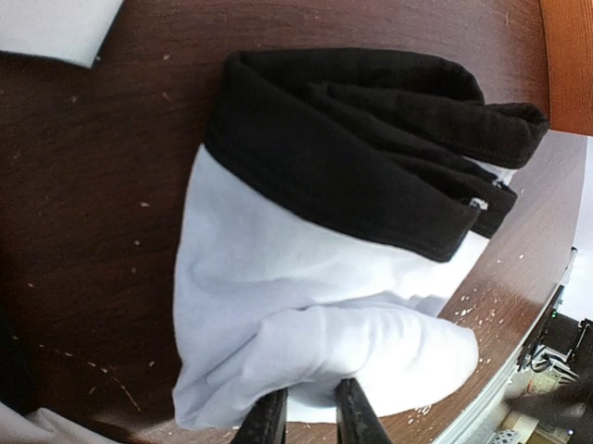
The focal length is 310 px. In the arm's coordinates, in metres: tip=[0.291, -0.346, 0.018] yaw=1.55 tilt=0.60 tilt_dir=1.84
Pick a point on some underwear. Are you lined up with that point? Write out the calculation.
Underwear: pixel (306, 277)
Where the gripper would land if it went straight down: (308, 390)
Gap right in the picture ≈ 0.000 m
Gap up in the picture ≈ 0.041 m
Picture right, in the arm's axes = (cos(yaw), sin(yaw)) = (cos(1.55), sin(1.55)) = (0.021, 1.000)
Picture up, in the arm's axes = (-sin(yaw), cos(yaw)) = (-1.000, 0.021)
Move = gap right × picture right + gap up × picture up = 0.000 × (0.021, 1.000) + 0.041 × (-1.000, 0.021) = (-0.041, 0.001) m
New position = tip + move = (0.291, -0.346) + (-0.041, 0.001) = (0.250, -0.345) m
Distance to move = √((-0.041)² + 0.001²) = 0.041 m
Lined up (within 0.02 m)? 0.041 ≥ 0.02, so no
